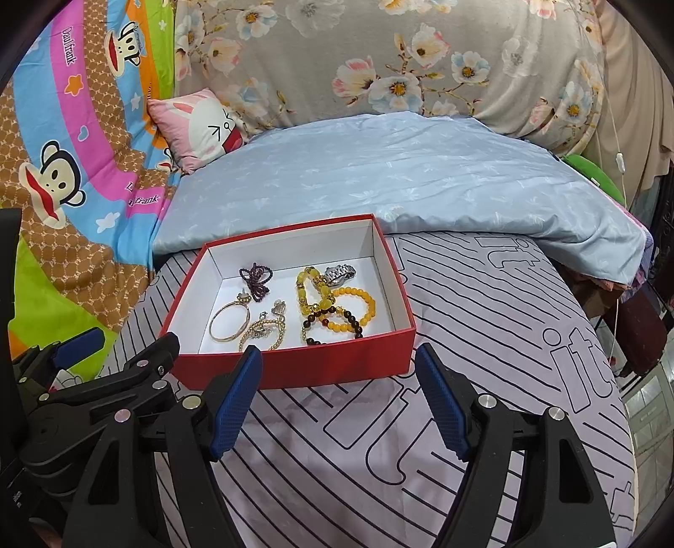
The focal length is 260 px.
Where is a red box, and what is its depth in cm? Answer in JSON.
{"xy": [320, 365], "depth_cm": 19.6}
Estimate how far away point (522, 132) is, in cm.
76.4
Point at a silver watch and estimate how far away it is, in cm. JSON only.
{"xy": [341, 273], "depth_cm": 31.5}
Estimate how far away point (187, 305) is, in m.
0.258
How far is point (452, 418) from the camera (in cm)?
7.1
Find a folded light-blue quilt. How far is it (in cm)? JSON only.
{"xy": [400, 177], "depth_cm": 47.2}
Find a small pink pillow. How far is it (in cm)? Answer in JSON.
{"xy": [198, 127], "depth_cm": 71.0}
